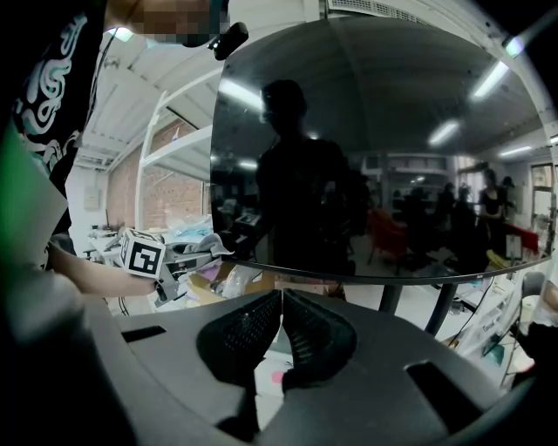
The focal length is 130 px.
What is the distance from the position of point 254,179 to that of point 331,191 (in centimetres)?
15.4

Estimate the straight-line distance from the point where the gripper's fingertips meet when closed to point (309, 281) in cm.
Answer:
102.5

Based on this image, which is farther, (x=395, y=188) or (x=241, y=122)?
(x=241, y=122)

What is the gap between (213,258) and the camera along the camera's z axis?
0.28m

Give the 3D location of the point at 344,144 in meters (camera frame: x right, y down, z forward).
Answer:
(0.101, -0.130, 0.185)

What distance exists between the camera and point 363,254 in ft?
0.64

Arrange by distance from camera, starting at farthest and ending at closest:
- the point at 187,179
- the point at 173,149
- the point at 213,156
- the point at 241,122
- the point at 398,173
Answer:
the point at 187,179 → the point at 173,149 → the point at 213,156 → the point at 241,122 → the point at 398,173

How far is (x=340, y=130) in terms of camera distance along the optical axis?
0.599ft

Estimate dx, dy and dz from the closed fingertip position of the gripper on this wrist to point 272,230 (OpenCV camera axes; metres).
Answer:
(-0.014, -0.039, 0.152)

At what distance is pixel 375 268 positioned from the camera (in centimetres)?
19.0

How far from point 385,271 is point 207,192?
4.122 ft

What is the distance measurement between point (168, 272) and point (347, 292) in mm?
479

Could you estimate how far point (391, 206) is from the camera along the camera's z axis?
17.0cm

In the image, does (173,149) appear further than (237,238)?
Yes

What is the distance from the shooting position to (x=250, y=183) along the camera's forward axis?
0.869 feet

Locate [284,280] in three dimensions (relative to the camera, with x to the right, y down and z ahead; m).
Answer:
(0.014, 0.478, 1.055)

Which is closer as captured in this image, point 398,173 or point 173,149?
point 398,173

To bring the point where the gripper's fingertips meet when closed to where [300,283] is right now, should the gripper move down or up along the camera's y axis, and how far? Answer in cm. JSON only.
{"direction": "down", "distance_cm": 43.7}

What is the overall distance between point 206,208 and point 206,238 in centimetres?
91.6

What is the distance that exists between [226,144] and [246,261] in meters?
0.29

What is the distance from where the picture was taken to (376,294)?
33.2 centimetres

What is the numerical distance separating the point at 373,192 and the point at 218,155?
1.144 feet

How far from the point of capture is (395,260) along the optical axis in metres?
0.17

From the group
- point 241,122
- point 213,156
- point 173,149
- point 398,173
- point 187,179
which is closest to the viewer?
point 398,173

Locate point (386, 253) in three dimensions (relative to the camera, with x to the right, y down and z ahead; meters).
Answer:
(0.170, 0.050, 0.180)

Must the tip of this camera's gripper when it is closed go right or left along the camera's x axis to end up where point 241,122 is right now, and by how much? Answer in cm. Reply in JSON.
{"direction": "left", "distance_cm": 8.8}

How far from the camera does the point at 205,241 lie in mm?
294
